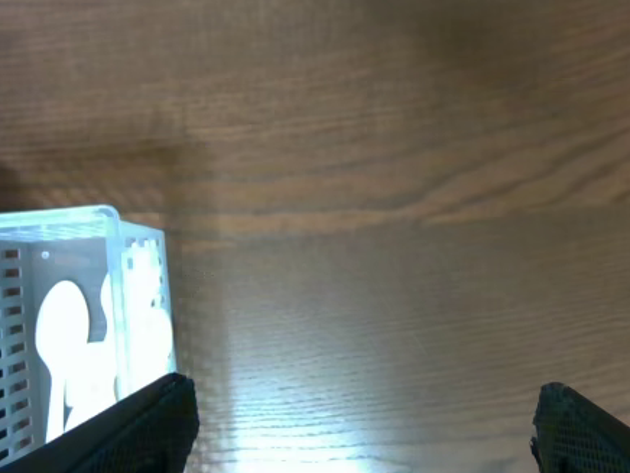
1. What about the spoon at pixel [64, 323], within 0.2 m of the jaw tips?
no
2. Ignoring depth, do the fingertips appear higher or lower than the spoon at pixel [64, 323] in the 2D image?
lower
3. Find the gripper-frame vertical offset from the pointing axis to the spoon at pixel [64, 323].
down by 0.124 m
